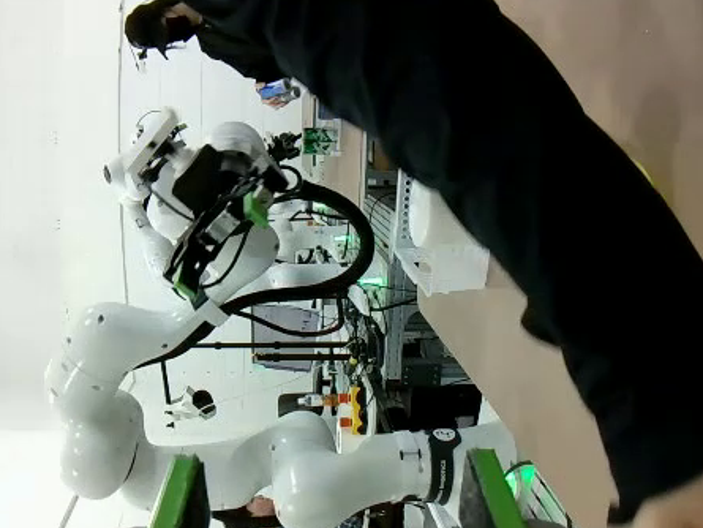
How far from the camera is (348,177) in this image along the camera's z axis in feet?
6.444

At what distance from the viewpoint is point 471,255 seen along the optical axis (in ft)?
2.242

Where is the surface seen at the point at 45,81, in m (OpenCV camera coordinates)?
(-2.318, -1.458, 3.802)

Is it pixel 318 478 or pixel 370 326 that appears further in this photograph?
pixel 370 326

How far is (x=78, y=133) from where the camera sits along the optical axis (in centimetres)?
395.9

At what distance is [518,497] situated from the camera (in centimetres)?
81.1

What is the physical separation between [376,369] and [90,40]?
3.426 m

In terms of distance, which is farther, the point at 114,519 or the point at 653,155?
the point at 114,519

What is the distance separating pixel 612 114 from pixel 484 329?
34.9 cm

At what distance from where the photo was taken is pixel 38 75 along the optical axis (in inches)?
148.72

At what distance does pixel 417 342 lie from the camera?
214.0 cm

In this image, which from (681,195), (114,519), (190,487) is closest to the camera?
(190,487)

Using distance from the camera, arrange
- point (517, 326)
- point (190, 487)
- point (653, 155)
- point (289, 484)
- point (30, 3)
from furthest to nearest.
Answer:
point (30, 3) > point (289, 484) > point (517, 326) > point (653, 155) > point (190, 487)

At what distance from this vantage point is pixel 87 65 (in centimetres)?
385.5

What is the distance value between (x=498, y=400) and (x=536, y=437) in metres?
0.105

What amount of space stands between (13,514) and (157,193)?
3.558 metres

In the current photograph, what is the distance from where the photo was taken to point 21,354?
4218 millimetres

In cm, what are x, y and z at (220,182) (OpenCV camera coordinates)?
(-13.0, -8.3, 55.9)

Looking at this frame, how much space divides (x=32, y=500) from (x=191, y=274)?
11.982ft

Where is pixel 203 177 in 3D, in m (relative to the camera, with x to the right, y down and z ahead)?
(-0.148, -0.088, 0.557)

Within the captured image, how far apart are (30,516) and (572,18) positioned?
3.875 meters

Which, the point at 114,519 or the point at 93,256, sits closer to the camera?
the point at 114,519

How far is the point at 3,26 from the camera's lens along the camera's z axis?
3.621 metres
